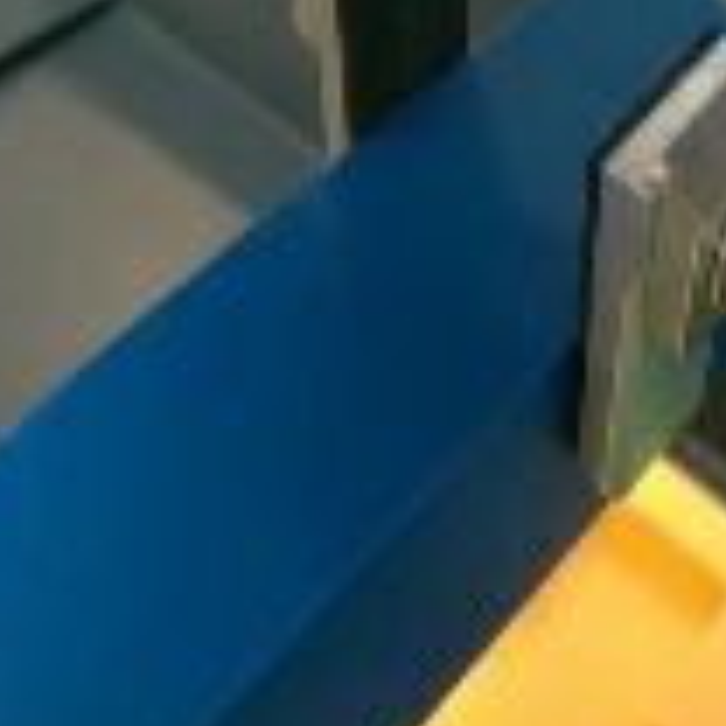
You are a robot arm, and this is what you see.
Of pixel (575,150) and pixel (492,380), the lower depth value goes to pixel (492,380).
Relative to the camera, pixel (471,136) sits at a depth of 145 mm.
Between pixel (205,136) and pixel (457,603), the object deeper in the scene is pixel (205,136).
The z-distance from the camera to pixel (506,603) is 138 mm.
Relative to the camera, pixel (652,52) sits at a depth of 153 mm.
